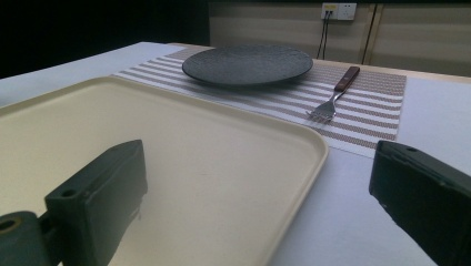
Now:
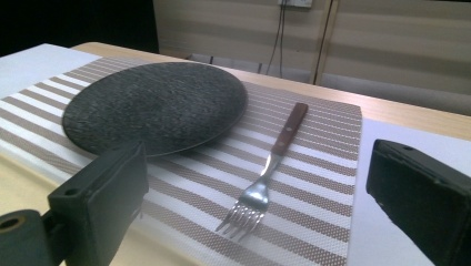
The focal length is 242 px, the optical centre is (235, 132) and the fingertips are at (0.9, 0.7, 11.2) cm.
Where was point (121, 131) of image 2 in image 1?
[223, 76]
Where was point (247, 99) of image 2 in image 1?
[312, 62]
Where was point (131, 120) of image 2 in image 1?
[228, 71]
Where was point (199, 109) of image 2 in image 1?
[275, 66]
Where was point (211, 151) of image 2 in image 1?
[288, 90]
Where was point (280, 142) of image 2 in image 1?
[340, 84]
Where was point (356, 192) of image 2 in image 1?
[402, 109]
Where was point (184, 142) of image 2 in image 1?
[271, 80]
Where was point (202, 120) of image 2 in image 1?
[279, 71]
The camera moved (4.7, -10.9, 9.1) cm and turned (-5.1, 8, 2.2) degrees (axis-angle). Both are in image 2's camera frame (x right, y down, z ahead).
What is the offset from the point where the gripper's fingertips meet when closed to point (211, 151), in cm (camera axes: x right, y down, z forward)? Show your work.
Same point in image 1: (288, 90)
Lens distortion: small
Without the rotation = (288, 90) rotated by (5.1, -8, -2.2) degrees = (252, 67)
Disparity in y = 67 - 151 = -84 px
Pixels from centre = 67 - 132 = -65 px
Depth = (focal length * move down - pixels from centre * move ahead) / disparity = (242 * (-10.9) - (-65) * 9.1) / (-84) = (-2637.8 - (-591.5)) / (-84) = -2046.3 / (-84) = 24.4 cm
Right of the camera = (x - centre x) * depth / focal length = (211 - 235) * 24.4 / 242 = -2.4 cm
Down from the camera = (y - centre y) * depth / focal length = (151 - 132) * 24.4 / 242 = 1.9 cm
From the fingertips = (right, down, depth) - fingertips = (-2.4, 1.9, 24.4) - (0.9, 0.7, 11.2) = (-3.3, 1.2, 13.2) cm
Between the fingers? no
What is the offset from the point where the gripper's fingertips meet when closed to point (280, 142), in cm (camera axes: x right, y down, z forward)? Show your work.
Same point in image 1: (340, 84)
Lens distortion: small
Without the rotation = (340, 84) rotated by (5.1, -8, -2.2) degrees = (301, 61)
Disparity in y = 61 - 142 = -81 px
Pixels from centre = 61 - 132 = -71 px
Depth = (focal length * move down - pixels from centre * move ahead) / disparity = (242 * (-10.9) - (-71) * 9.1) / (-81) = (-2637.8 - (-646.1)) / (-81) = -1991.7 / (-81) = 24.6 cm
Right of the camera = (x - centre x) * depth / focal length = (280 - 235) * 24.6 / 242 = 4.6 cm
Down from the camera = (y - centre y) * depth / focal length = (142 - 132) * 24.6 / 242 = 1.0 cm
From the fingertips = (right, down, depth) - fingertips = (4.6, 1.0, 24.6) - (0.9, 0.7, 11.2) = (3.7, 0.3, 13.4) cm
Between the fingers? no
